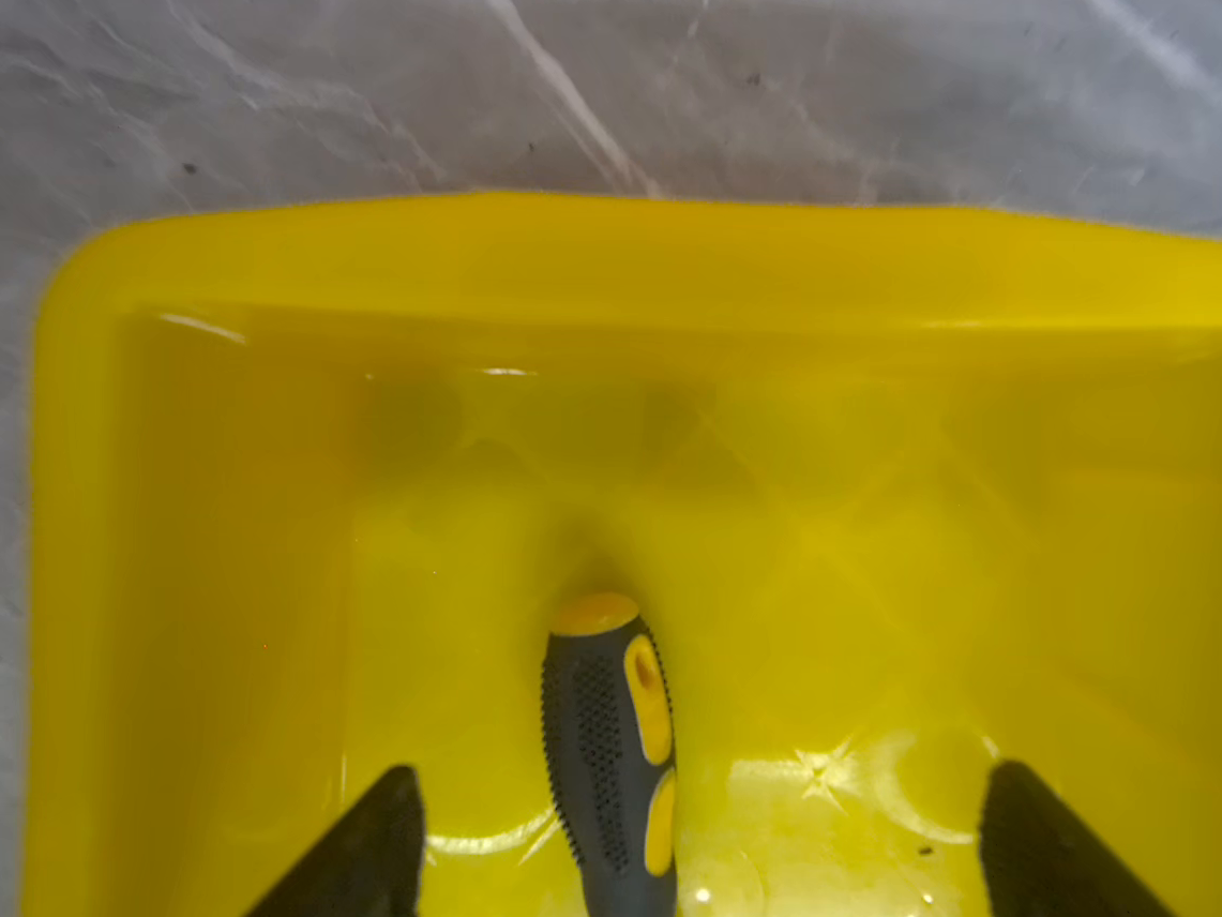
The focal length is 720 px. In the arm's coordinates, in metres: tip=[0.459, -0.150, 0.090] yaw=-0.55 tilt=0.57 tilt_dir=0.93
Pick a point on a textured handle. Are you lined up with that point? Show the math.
Textured handle: at (607, 721)
Where the gripper would land: (683, 671)
Gap right in the picture ≈ -0.015 m
Gap up in the picture ≈ -0.002 m
Picture right, in the arm's axes = (cos(yaw), sin(yaw)) = (cos(-0.55), sin(-0.55)) = (0.853, -0.523)
Picture up, in the arm's axes = (-sin(yaw), cos(yaw)) = (0.523, 0.853)
Move = gap right × picture right + gap up × picture up = -0.015 × (0.853, -0.523) + (-0.002) × (0.523, 0.853) = (-0.014, 0.006) m
Goal = tip + move = (0.459, -0.150) + (-0.014, 0.006) = (0.445, -0.144) m
Length of the move = √((-0.014)² + 0.006²) = 0.015 m
Lined up (within 0.02 m)? 0.015 < 0.02, so yes
